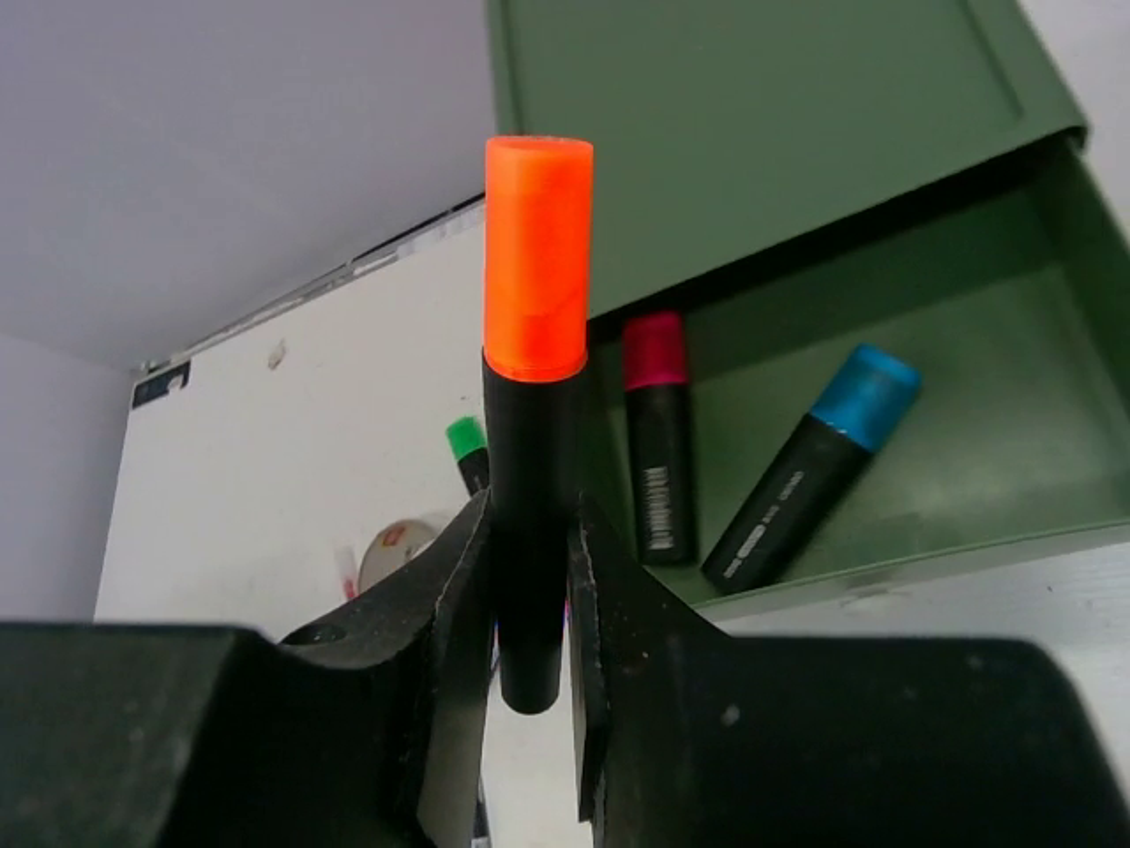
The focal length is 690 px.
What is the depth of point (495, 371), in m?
0.103
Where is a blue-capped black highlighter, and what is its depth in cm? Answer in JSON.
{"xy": [869, 396], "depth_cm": 24.6}
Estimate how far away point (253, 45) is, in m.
0.492
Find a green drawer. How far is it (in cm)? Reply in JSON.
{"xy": [991, 274], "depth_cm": 25.0}
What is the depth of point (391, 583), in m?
0.094
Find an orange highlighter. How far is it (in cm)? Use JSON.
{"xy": [539, 177], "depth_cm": 8.6}
